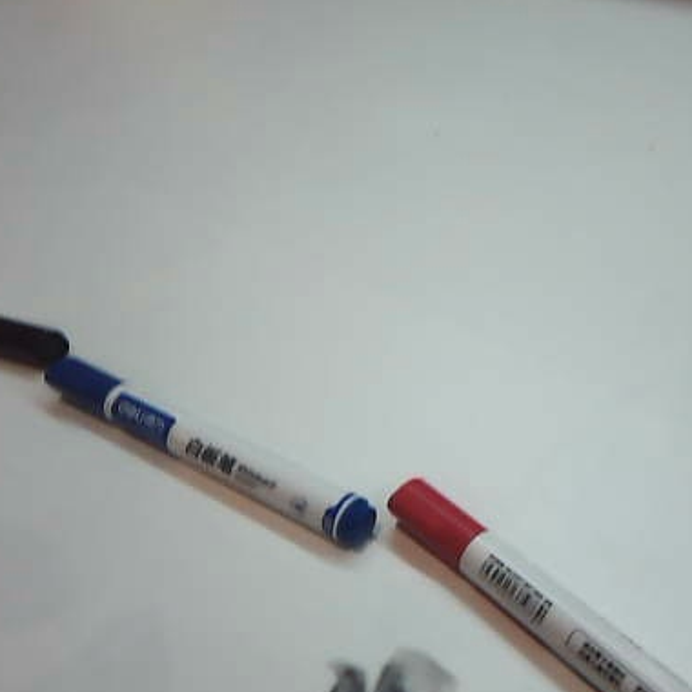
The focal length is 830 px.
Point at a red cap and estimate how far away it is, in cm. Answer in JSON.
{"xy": [427, 514], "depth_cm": 25.6}
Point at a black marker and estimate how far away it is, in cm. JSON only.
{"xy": [10, 337], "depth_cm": 33.5}
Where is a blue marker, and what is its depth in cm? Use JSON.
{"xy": [248, 468], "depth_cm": 27.4}
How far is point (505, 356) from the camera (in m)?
0.328
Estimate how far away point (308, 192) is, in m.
0.430
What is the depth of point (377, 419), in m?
0.306
